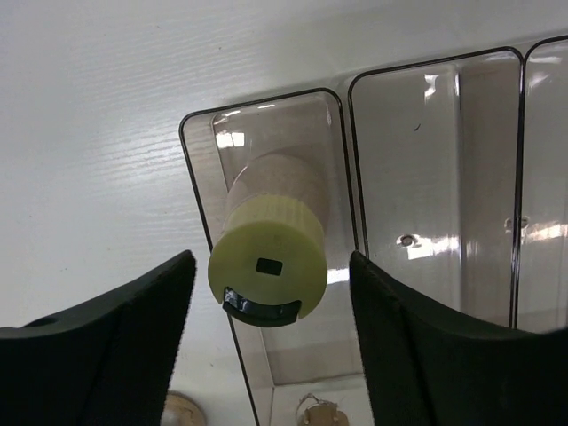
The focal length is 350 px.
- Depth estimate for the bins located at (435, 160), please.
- Around 0.229 metres
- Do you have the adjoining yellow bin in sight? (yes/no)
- No
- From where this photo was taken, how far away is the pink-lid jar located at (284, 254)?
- Not in the image
